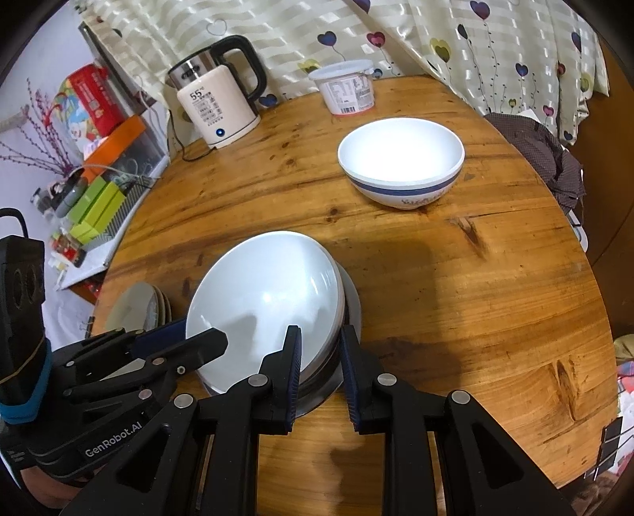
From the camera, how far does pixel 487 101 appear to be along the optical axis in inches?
17.82

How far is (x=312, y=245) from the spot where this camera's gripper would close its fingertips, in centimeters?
5.8

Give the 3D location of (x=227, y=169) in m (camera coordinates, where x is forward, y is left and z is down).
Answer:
(0.396, 0.161, -0.183)

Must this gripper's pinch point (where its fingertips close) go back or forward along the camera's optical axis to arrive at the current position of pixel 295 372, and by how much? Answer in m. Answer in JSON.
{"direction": "back", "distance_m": 0.041}

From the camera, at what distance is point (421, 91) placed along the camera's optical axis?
1.196 feet

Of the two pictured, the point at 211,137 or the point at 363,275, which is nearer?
the point at 363,275

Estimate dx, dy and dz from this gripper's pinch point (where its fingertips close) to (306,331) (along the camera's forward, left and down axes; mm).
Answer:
(34, 8, 5)

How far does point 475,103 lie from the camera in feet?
1.505

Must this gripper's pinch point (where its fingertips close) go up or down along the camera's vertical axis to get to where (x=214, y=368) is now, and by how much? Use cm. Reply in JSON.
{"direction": "down", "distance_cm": 3.1}

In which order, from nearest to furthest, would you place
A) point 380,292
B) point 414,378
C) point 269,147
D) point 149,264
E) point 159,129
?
point 414,378 → point 380,292 → point 149,264 → point 269,147 → point 159,129

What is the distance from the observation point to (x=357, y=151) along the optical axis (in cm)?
20.8

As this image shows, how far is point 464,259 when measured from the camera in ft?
0.573

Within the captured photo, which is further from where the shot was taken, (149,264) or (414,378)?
(149,264)

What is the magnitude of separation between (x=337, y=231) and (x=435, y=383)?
16.0 centimetres

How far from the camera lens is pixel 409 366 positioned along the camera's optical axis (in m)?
0.150

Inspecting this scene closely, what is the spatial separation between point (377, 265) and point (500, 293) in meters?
0.107

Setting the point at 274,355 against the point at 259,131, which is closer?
the point at 274,355

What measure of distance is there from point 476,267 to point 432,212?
2.73 inches

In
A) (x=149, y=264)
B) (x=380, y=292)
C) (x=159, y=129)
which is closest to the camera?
(x=380, y=292)

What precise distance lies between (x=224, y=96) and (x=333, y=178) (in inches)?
13.79

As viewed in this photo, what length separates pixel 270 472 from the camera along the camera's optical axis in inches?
5.31

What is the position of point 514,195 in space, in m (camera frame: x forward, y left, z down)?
(0.184, -0.208, -0.078)

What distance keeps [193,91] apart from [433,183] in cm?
49.9

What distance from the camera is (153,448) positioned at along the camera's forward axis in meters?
0.045

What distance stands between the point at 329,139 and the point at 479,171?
224 mm

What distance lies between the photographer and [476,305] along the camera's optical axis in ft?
0.504

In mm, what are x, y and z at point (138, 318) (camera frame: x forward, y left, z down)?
(238, 218, 59)
